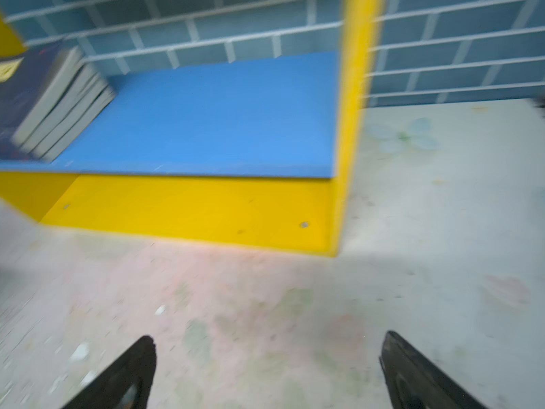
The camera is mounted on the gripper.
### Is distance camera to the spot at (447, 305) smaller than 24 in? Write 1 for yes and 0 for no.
1

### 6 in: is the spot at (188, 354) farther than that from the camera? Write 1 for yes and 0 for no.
1

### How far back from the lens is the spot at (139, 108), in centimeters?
28.8 cm.

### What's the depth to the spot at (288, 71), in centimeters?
28.9 cm.

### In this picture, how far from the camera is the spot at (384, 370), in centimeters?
9.0 cm.

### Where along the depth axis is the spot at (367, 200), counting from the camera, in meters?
0.336 m.

